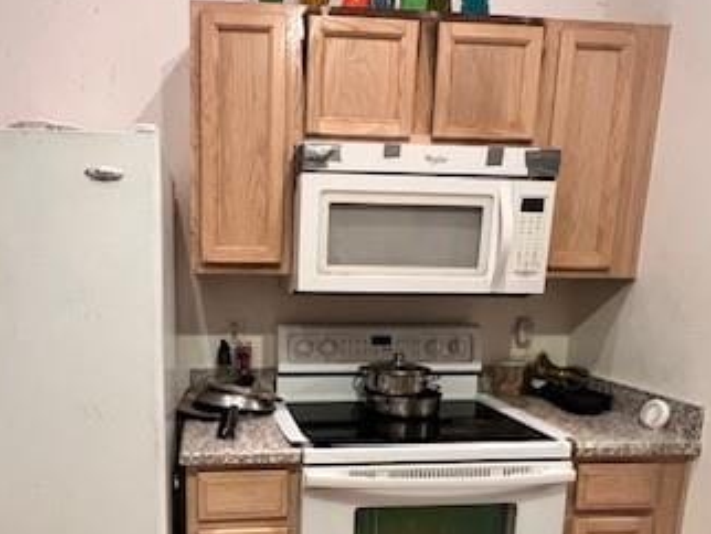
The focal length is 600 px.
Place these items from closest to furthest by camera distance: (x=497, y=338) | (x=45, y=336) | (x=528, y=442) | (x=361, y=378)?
(x=45, y=336)
(x=528, y=442)
(x=361, y=378)
(x=497, y=338)

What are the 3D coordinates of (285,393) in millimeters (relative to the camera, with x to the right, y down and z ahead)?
(-273, 485, 2203)

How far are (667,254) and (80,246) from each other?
5.98 feet

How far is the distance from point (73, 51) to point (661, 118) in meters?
2.00

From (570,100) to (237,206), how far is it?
1.14 metres

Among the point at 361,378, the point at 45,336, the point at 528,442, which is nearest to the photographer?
the point at 45,336

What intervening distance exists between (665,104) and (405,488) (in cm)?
151

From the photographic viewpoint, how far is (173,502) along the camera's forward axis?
1703 millimetres

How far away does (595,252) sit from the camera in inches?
88.7

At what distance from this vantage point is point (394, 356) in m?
2.31

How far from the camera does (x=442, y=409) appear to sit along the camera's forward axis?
88.1 inches

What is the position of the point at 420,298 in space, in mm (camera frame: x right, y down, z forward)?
(236, 146, 2475)

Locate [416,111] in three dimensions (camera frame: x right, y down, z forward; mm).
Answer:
(170, -481, 2102)

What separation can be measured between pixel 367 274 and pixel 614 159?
937 mm

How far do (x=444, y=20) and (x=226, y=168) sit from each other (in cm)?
82

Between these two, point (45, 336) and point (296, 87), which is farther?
point (296, 87)

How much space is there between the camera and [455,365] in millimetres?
2402

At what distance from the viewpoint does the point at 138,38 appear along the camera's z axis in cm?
220

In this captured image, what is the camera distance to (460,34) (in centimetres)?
210

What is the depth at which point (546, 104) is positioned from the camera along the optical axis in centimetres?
218

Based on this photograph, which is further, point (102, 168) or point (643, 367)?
point (643, 367)

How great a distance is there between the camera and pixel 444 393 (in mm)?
2369
